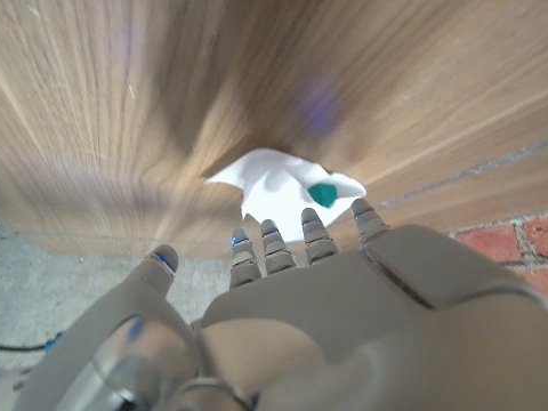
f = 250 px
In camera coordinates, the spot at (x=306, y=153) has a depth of 21 cm.
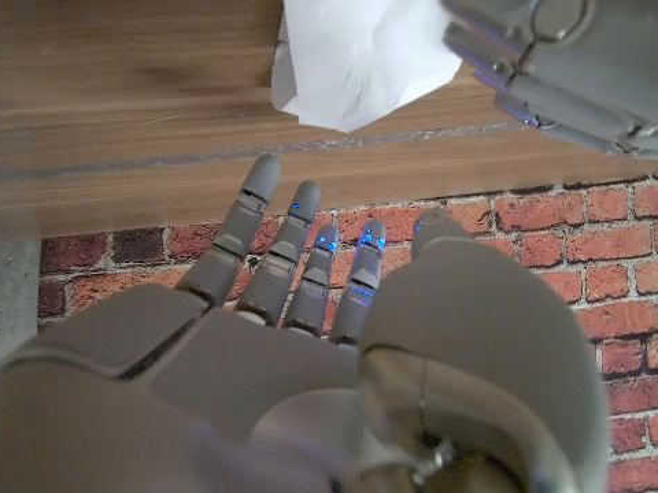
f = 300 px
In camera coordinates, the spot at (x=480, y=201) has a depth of 58 cm.
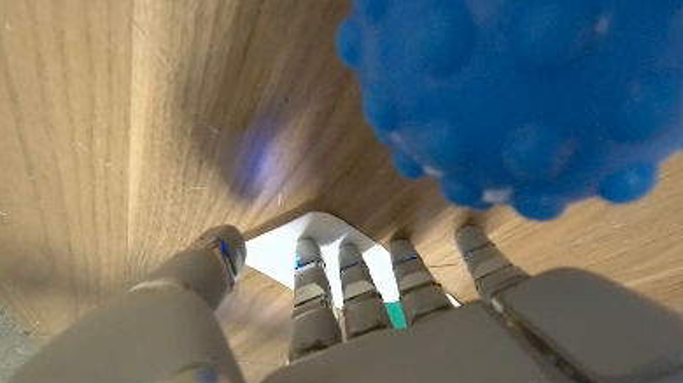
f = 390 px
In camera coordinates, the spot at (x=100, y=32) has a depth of 11 cm.
